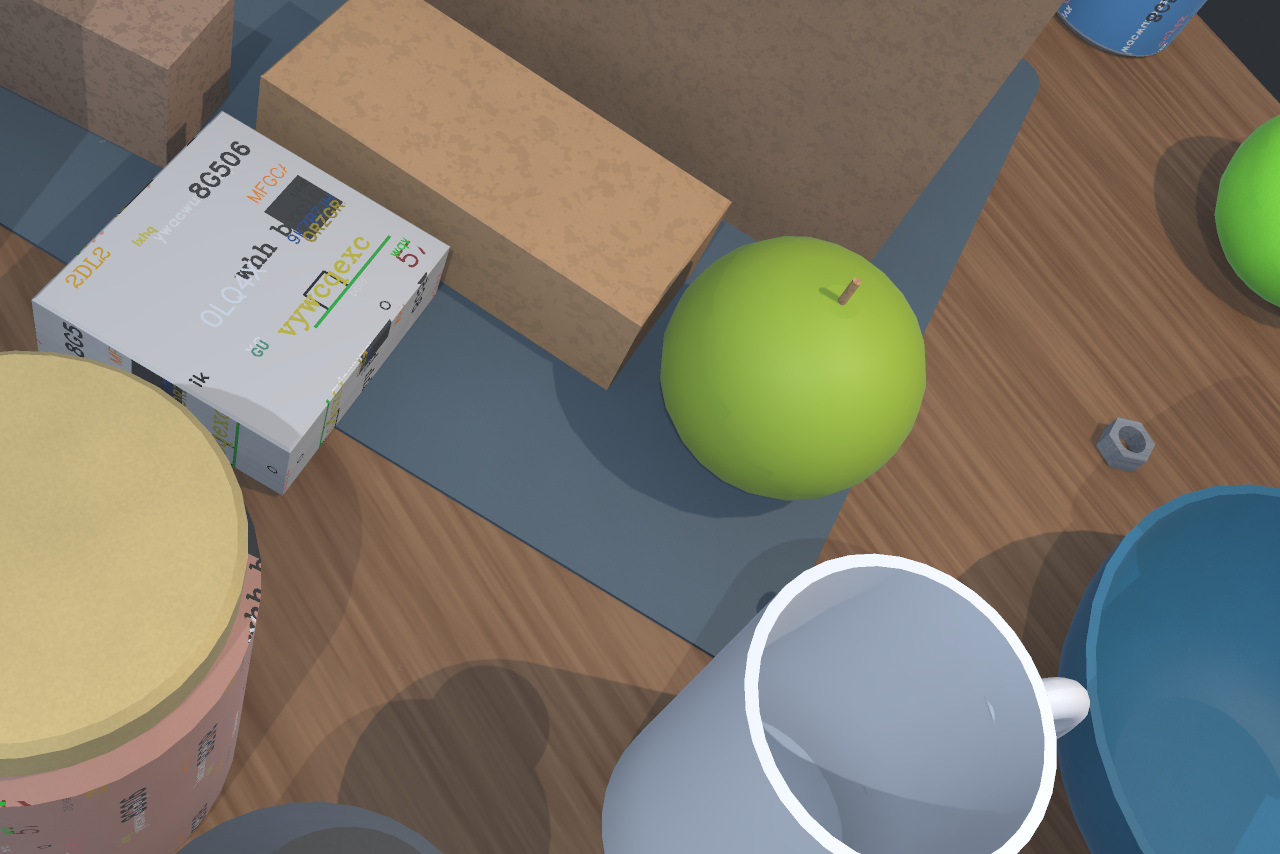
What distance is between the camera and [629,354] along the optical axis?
0.435m

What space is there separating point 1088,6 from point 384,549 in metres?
0.390

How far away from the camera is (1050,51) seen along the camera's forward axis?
0.593 metres

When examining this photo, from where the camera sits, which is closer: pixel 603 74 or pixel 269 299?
pixel 269 299

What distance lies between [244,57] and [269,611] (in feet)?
0.644

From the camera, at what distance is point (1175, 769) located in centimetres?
43.1

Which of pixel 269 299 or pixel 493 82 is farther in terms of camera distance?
pixel 493 82

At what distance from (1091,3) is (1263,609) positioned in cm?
27.6

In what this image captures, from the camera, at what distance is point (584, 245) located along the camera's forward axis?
16.37 inches

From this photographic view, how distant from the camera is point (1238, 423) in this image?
51.8 centimetres

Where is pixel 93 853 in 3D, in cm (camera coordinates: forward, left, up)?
(28.9, 11.4, -8.9)

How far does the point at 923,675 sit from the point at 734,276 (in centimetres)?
12.6

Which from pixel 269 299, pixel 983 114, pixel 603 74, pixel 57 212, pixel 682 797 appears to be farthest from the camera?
pixel 983 114

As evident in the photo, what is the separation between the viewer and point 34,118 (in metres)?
0.427

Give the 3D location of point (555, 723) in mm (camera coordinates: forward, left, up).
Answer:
(384, 23, -82)

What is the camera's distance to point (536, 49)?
473 millimetres

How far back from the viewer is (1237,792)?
17.08 inches

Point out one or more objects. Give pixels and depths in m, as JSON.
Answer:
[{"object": "nut", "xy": [1133, 440], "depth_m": 0.494}]
